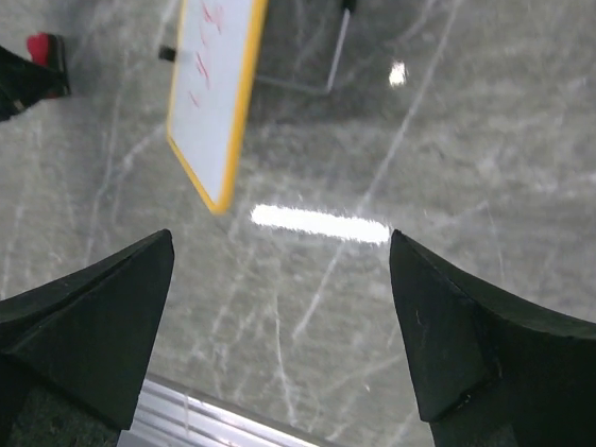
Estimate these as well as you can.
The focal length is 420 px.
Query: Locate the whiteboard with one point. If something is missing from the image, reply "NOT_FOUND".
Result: (217,49)
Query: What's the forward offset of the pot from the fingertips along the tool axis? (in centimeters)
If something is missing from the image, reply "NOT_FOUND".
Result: NOT_FOUND
